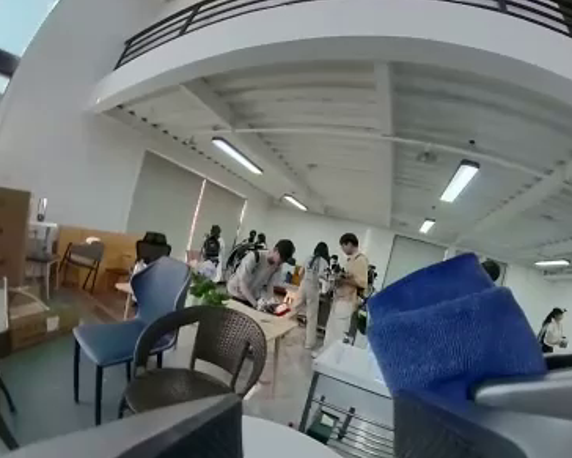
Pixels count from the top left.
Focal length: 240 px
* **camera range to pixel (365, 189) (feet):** 15
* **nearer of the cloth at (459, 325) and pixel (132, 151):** cloth at (459, 325)
